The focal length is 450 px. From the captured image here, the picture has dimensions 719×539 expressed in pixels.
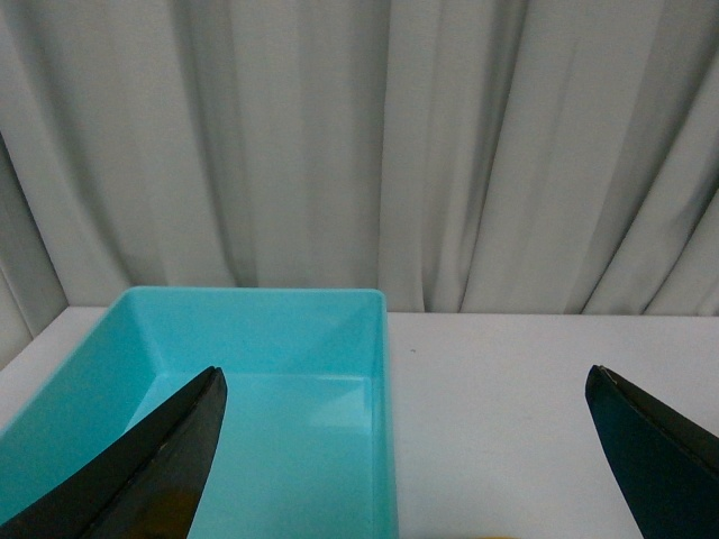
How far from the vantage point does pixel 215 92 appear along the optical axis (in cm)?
43.2

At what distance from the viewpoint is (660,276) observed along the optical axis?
20.51 inches

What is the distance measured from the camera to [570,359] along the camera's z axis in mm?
485

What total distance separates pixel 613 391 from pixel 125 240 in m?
0.53

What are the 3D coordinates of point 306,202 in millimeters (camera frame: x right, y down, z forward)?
(-56, -78, 475)

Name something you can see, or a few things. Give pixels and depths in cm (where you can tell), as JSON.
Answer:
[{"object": "grey curtain", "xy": [338, 146], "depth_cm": 44.7}, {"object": "white desk", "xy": [528, 382], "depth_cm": 45.5}, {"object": "turquoise bin", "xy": [260, 336]}]

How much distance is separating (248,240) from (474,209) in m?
0.25

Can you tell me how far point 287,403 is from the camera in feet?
1.39

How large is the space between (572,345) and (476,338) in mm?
108

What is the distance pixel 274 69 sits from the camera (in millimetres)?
402

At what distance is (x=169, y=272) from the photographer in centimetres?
52.1

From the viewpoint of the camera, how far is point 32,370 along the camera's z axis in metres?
0.46

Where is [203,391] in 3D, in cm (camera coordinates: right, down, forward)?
(-3.0, 2.2, 8.7)

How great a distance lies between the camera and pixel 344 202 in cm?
48.0

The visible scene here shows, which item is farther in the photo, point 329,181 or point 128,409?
point 329,181

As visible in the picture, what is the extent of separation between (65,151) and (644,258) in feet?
2.04

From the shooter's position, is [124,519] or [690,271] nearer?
[124,519]

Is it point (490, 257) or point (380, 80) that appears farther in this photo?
point (490, 257)
